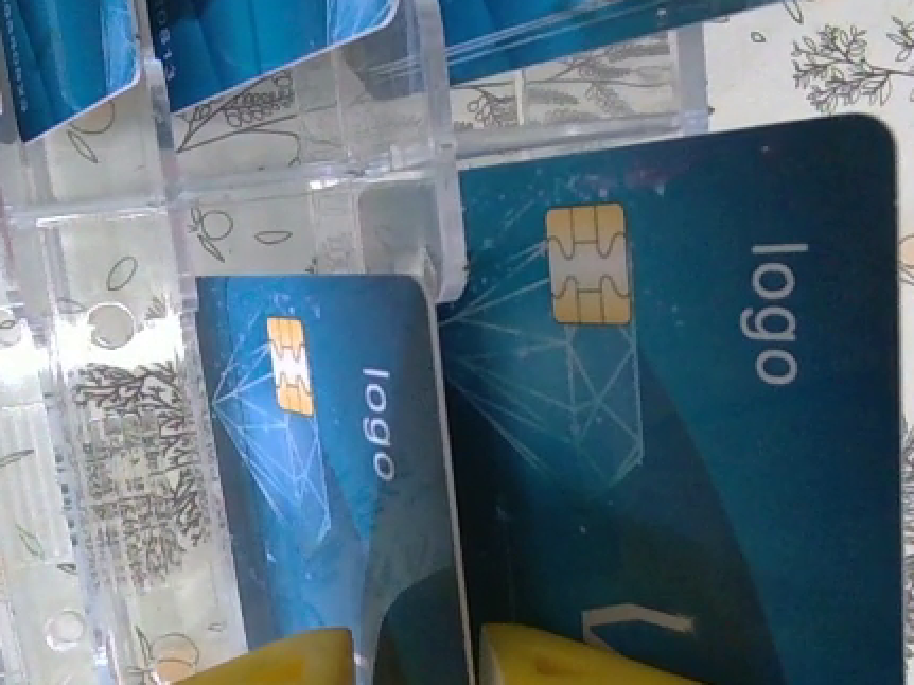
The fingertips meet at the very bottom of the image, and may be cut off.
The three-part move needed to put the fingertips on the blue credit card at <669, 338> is 2.1 centimeters right, 4.3 centimeters up and 0.6 centimeters back.
